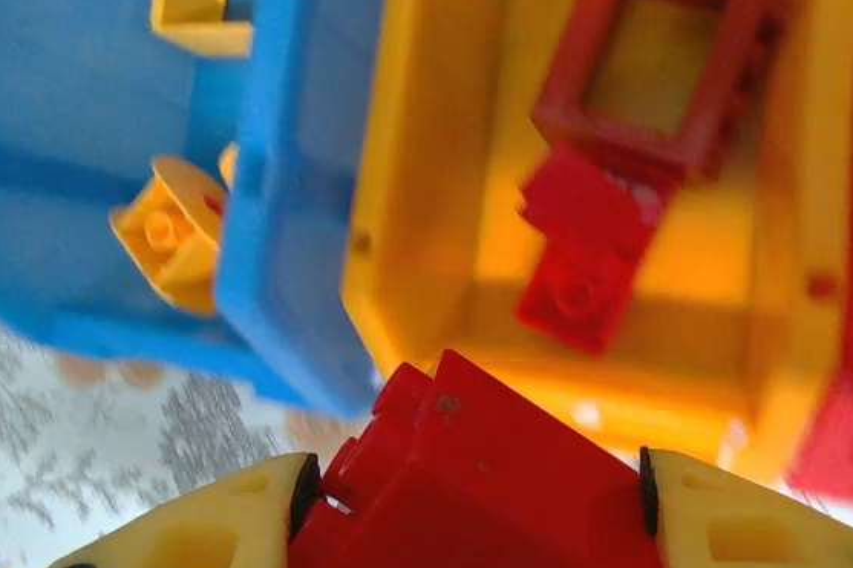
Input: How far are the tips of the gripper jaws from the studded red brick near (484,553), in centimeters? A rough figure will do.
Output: 2 cm
